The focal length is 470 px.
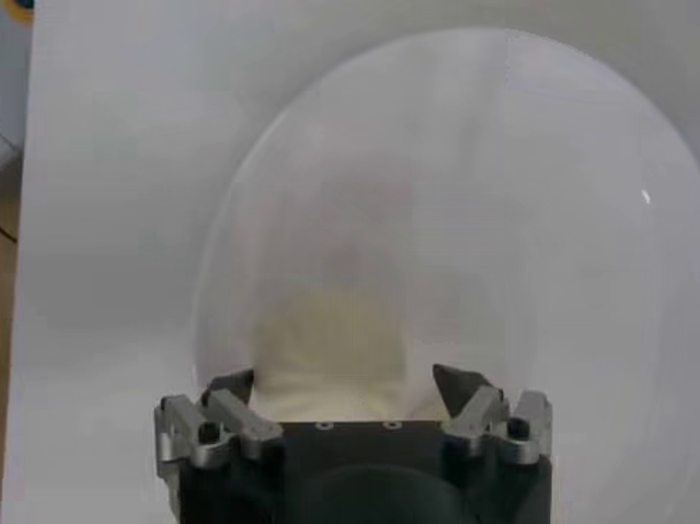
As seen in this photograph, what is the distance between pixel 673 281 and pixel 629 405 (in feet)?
0.26

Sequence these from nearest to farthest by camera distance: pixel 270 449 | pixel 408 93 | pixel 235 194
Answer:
1. pixel 270 449
2. pixel 235 194
3. pixel 408 93

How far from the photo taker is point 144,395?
0.760 ft

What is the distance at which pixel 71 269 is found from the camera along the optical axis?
222 mm

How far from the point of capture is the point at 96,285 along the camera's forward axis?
0.738ft

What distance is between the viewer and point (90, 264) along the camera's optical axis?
0.22 m

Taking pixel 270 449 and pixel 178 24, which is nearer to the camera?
pixel 270 449

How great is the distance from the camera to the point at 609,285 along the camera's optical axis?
0.943ft

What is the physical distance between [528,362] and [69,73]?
11.37 inches

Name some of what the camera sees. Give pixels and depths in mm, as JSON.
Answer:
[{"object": "cream baozi", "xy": [330, 335], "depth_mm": 246}]

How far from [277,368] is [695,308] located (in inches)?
9.82

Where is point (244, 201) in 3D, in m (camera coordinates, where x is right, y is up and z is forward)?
(-0.050, 0.029, 0.220)

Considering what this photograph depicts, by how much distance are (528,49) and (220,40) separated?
0.515 ft

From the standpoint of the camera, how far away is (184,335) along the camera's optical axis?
0.24 meters

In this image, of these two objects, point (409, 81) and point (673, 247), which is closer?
point (409, 81)

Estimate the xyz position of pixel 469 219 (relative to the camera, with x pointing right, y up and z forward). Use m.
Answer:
(0.066, 0.023, 0.265)

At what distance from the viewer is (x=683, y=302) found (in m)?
0.29

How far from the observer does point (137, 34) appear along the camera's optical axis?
0.23 m
